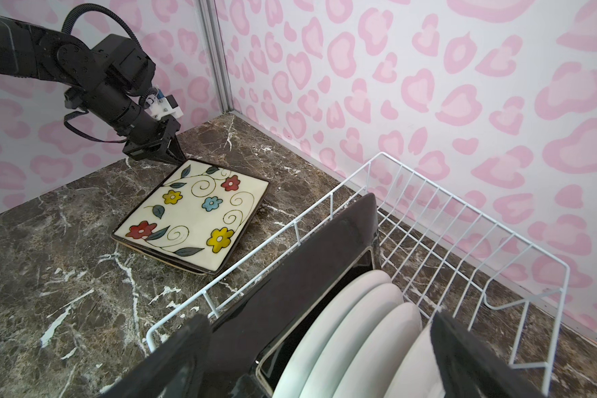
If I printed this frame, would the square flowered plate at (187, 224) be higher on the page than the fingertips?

yes

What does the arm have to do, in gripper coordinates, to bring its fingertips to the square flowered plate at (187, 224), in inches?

9.6 inches left; 5.5 inches down; 11.2 inches forward

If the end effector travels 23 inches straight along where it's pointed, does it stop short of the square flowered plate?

no

